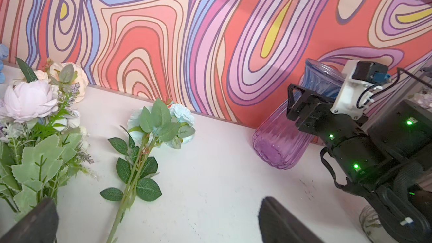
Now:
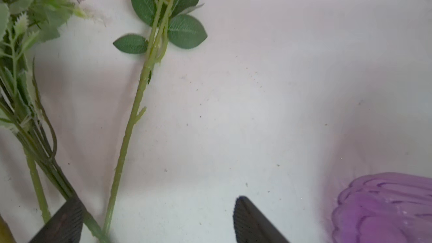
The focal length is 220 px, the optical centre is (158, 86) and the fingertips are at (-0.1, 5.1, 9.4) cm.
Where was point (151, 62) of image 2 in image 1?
[124, 206]
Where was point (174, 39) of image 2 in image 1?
[140, 194]
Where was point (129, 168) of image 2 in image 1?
out of view
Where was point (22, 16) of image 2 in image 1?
[65, 167]
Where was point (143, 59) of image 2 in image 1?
[118, 205]
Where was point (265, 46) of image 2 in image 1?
[199, 205]
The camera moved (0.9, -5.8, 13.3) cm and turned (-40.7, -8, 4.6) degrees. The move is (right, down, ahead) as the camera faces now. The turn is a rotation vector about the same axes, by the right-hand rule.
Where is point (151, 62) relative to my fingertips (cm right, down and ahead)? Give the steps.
In image 1: (124, 206)
Lens distortion: small, but non-square pixels can throw off triangulation
Depth ≈ 19.3 cm
Right of the camera = (x − centre x) × depth ÷ focal length = (151 − 158) × 19.3 ÷ 220 = -0.6 cm
Down from the camera = (y − centre y) × depth ÷ focal length = (62 − 86) × 19.3 ÷ 220 = -2.1 cm
Offset = (right, down, depth) − fingertips = (-0.6, -2.1, 19.3) − (-0.1, 5.1, 9.4) = (-0.5, -7.2, 9.9) cm
Is that point where the fingertips would close? no
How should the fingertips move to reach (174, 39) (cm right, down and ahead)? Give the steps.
In image 1: (140, 194)
Lens distortion: small, but non-square pixels can throw off triangulation
Depth ≈ 21.1 cm
Right of the camera ≈ 1.6 cm
Down from the camera ≈ -4.2 cm
Offset = (right, down, depth) − fingertips = (1.6, -4.2, 21.1) − (-0.1, 5.1, 9.4) = (1.7, -9.3, 11.7) cm
Is that point where the fingertips would close? no
